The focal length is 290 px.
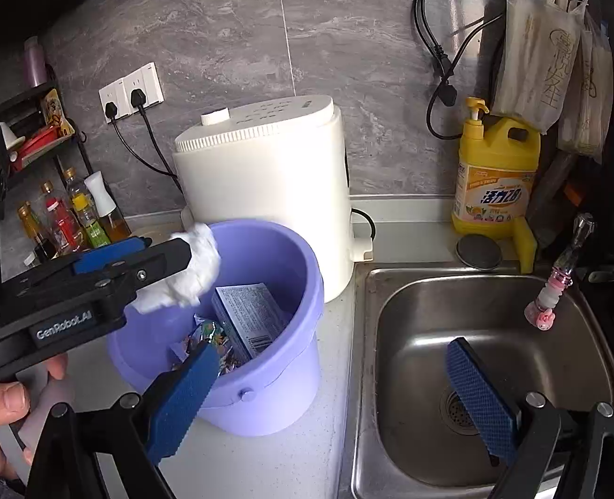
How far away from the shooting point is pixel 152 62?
0.400 meters

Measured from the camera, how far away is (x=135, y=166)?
0.553 metres

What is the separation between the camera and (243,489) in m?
0.211

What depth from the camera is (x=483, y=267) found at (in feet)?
1.259

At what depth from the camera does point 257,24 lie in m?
0.353

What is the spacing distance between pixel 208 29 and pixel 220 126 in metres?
0.258

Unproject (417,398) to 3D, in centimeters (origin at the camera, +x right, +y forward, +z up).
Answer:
(17.6, 39.8, -24.3)

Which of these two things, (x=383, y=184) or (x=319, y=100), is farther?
(x=383, y=184)

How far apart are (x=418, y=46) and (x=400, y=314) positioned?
42.2 cm

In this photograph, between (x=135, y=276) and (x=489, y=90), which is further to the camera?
(x=489, y=90)

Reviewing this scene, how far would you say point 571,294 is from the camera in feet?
0.994

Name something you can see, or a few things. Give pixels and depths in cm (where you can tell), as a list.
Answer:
- round purple plastic bucket [279, 373]: 16.5 cm
- steel sink [485, 311]: 41.8 cm
- crumpled white tissue [204, 267]

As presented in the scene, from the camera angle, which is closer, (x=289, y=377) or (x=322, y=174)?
(x=289, y=377)

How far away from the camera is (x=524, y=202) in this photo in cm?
37.8

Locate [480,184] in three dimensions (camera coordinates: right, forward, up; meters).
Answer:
(0.267, 0.381, 0.103)

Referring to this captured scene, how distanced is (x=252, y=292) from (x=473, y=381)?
0.783 ft

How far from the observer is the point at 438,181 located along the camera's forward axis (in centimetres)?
47.2

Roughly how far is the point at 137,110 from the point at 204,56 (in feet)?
0.610
